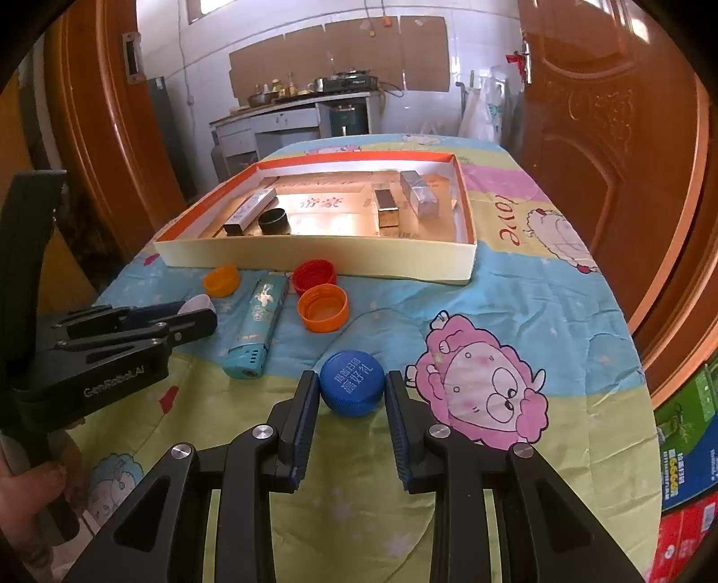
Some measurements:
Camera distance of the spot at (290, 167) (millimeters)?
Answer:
370 millimeters
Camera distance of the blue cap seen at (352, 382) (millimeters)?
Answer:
115 millimeters
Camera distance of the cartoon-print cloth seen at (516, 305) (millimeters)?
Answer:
160 millimeters
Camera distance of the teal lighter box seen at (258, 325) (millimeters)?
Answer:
160 millimeters
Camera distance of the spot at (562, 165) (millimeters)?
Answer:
546 millimeters
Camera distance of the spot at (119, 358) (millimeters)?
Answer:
81 millimeters
